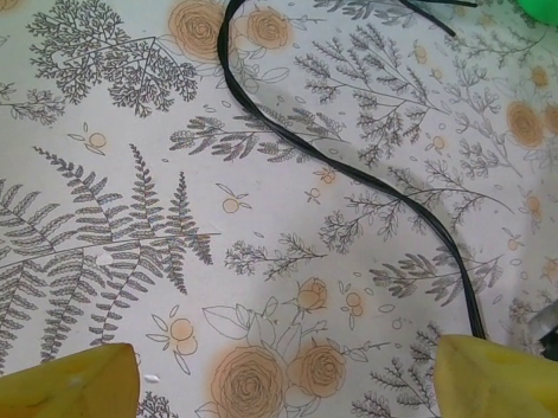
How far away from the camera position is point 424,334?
27.8 cm

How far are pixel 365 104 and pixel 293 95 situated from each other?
52 millimetres

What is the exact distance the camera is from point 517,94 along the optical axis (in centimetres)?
36.6

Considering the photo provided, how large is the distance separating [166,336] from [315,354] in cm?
7.9

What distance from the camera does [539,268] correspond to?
33.1 centimetres

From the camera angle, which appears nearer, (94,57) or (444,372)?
(444,372)

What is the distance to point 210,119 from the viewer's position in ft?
0.82

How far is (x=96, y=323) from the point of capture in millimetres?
206

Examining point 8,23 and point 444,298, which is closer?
point 8,23

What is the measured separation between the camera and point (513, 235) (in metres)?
0.33

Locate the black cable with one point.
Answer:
(360, 177)

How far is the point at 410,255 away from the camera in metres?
0.29

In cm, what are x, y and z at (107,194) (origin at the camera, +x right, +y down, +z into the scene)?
(-8.2, -0.7, 22.0)

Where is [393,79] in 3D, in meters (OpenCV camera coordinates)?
(0.079, -0.089, 0.314)

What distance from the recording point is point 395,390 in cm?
26.1

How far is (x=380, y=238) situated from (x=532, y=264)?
131 millimetres

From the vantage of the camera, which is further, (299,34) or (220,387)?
(299,34)

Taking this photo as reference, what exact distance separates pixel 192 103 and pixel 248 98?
3.2cm
